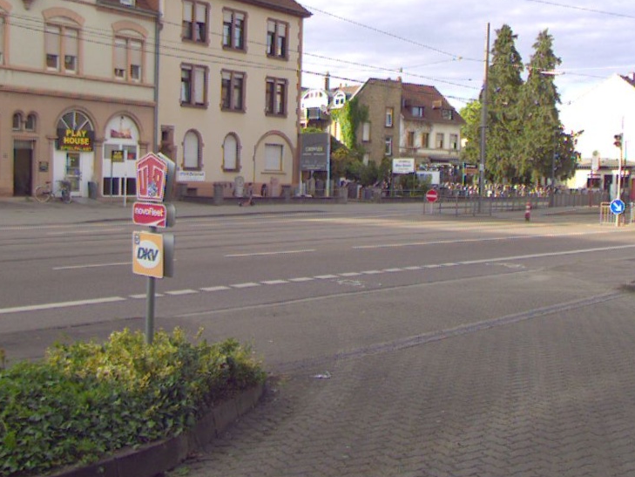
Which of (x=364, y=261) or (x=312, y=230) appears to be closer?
(x=364, y=261)

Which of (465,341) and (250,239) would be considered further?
(250,239)

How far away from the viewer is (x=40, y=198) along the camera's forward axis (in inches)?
1433

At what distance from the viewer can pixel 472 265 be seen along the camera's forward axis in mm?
17885

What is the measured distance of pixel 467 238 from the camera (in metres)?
24.2

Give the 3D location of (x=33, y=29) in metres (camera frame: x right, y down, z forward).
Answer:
(-12.95, -9.14, 38.05)

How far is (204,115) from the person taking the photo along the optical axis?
47158 mm

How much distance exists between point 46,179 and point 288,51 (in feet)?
63.6

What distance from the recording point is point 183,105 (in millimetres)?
45802

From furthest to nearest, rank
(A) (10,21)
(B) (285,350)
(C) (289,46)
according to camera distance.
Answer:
(C) (289,46), (A) (10,21), (B) (285,350)

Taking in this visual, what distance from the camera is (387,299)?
12.3 m

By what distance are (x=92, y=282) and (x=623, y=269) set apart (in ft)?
32.7

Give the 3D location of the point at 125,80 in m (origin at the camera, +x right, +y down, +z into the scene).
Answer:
(-9.71, -7.62, 42.46)

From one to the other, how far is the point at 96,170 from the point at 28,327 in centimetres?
3347

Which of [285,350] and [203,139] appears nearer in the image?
[285,350]

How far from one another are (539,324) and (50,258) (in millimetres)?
9337

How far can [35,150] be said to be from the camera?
126 ft

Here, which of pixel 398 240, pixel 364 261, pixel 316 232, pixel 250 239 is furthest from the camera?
pixel 316 232

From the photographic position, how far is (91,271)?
1428 cm

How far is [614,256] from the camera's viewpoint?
64.5ft

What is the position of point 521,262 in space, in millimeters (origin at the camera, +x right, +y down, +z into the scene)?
(4359, 502, 18844)

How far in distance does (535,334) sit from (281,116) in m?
43.9

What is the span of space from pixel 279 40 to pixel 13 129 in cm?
1991
